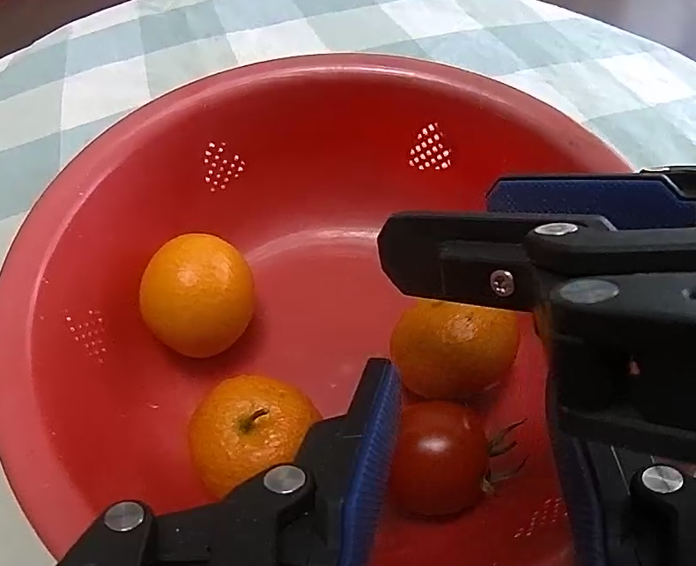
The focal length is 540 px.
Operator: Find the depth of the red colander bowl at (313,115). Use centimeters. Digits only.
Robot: 19.6
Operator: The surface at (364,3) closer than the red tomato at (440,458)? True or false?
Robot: False
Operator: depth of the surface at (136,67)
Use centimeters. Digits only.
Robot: 29.3
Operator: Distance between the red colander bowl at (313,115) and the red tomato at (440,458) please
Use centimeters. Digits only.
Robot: 12.9
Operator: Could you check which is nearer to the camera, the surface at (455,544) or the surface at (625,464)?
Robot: surface at (625,464)
